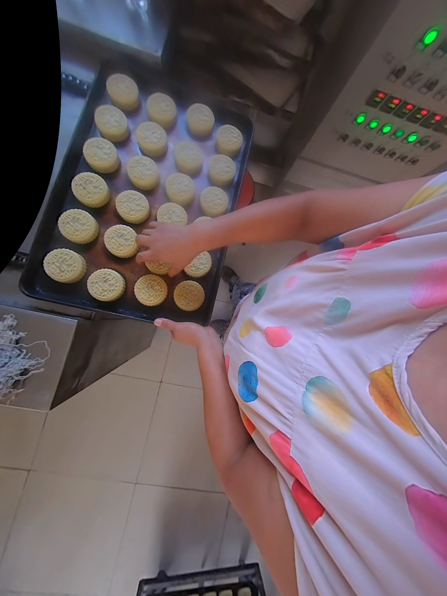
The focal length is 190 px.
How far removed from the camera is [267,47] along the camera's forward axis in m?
0.570

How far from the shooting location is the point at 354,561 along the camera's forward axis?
0.112 m

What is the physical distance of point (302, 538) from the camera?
136mm

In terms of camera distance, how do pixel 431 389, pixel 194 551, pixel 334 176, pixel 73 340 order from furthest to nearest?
pixel 194 551 → pixel 334 176 → pixel 73 340 → pixel 431 389

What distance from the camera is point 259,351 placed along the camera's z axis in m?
0.245

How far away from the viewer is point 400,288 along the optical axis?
0.170m

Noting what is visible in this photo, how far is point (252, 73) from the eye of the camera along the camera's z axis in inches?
26.18

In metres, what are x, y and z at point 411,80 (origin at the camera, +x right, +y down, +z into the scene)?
(0.609, -0.705, 0.610)

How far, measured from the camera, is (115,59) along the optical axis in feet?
1.540

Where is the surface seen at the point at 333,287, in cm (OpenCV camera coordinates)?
(13.0, -1.3, 22.3)

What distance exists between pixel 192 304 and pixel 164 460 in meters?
1.309

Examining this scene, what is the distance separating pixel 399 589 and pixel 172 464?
1.491 metres

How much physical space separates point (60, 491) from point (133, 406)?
1.701 ft

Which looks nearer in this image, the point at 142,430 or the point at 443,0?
the point at 443,0

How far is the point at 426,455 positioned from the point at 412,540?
43 millimetres

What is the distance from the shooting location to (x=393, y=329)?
0.558ft

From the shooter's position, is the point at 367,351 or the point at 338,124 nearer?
the point at 367,351

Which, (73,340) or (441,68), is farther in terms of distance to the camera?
(441,68)

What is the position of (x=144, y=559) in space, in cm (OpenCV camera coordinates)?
(-43.6, 143.9, 103.6)

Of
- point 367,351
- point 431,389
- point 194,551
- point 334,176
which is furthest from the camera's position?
point 194,551

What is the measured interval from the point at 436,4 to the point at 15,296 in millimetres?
1248

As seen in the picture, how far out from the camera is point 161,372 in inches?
48.16

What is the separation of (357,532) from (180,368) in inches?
48.28
